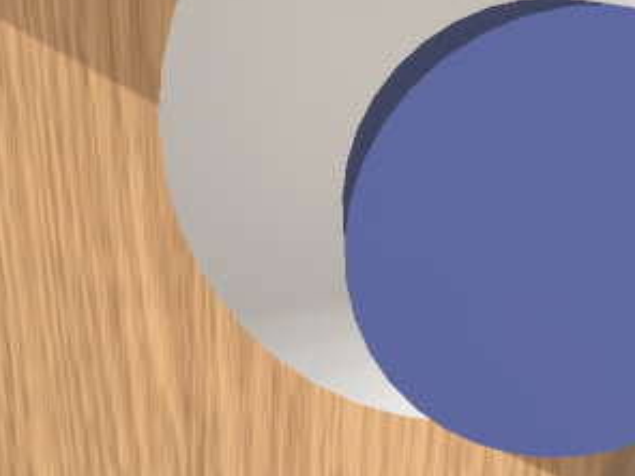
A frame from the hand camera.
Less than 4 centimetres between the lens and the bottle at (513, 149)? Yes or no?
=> no
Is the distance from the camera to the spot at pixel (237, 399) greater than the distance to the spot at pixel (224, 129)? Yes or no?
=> yes
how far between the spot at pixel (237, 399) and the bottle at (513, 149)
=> 16.7 centimetres
